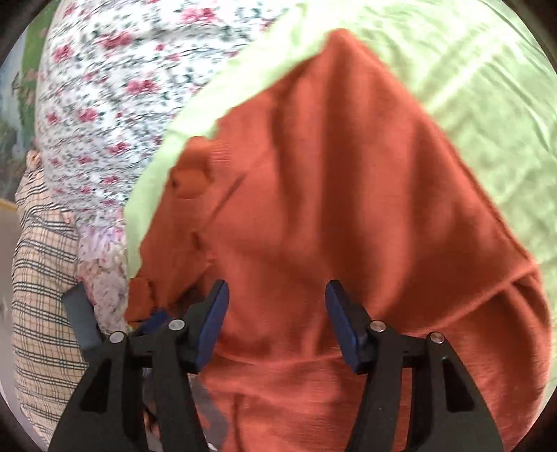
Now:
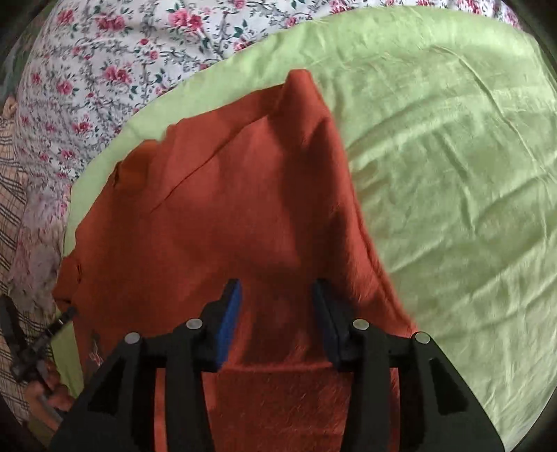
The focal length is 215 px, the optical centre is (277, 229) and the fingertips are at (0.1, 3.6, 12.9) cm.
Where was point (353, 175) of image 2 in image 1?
[436, 113]
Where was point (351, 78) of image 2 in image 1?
[395, 26]
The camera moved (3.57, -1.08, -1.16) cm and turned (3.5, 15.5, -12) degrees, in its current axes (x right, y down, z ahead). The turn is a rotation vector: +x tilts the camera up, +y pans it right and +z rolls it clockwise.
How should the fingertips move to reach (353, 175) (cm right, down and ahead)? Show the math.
In image 1: (436, 113)
Lens distortion: too large to triangulate
Depth by eye ≈ 13.6 cm
Right of the camera ≈ 5.2 cm
Down from the camera ≈ -3.7 cm
Offset = (right, down, depth) - fingertips = (5.2, -3.7, 13.6) - (0.1, 3.6, 12.9) = (5.1, -7.3, 0.7) cm
Between the fingers? no
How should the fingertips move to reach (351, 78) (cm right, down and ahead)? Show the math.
In image 1: (395, 26)
Lens distortion: too large to triangulate
Depth by eye ≈ 14.6 cm
Right of the camera ≈ 6.6 cm
Down from the camera ≈ -13.2 cm
Offset = (right, down, depth) - fingertips = (6.6, -13.2, 14.6) - (0.1, 3.6, 12.9) = (6.5, -16.8, 1.7) cm
Between the fingers? no
